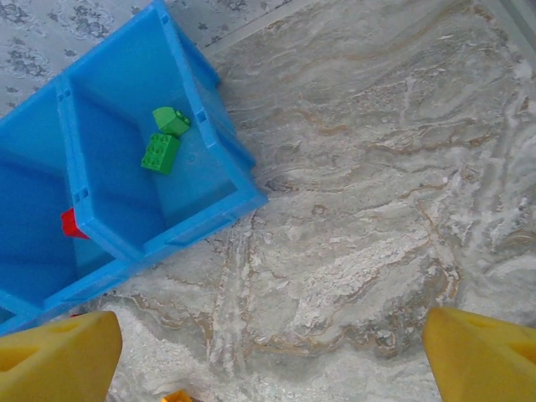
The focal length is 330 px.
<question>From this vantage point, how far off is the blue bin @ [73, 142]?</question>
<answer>34.4 centimeters.</answer>
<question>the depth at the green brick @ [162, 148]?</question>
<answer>41.4 centimeters.</answer>
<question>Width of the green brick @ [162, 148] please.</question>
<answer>3.5 centimeters.</answer>
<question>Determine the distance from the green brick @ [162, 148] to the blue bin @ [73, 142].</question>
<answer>10.1 centimeters.</answer>
